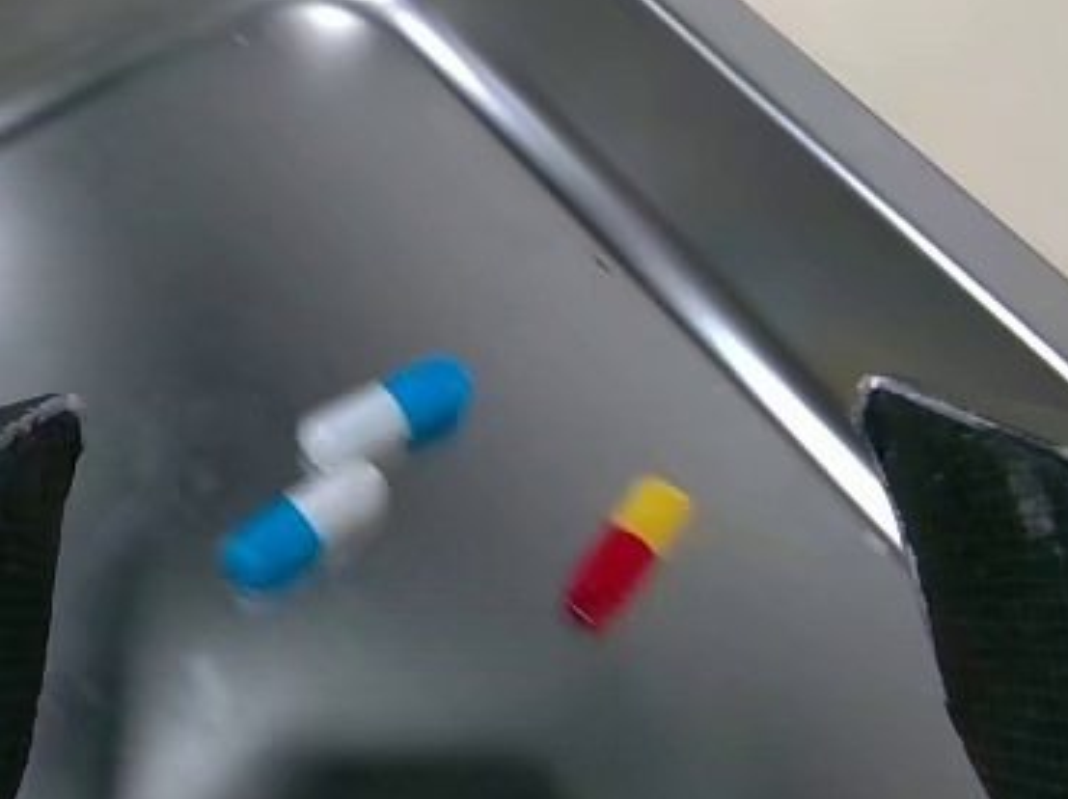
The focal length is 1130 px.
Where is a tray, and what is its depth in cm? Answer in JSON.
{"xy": [232, 94], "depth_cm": 18.1}
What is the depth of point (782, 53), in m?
0.16
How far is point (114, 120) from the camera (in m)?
0.18
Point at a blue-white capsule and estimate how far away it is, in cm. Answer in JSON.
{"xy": [412, 406], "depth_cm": 14.9}
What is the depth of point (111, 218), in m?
0.17
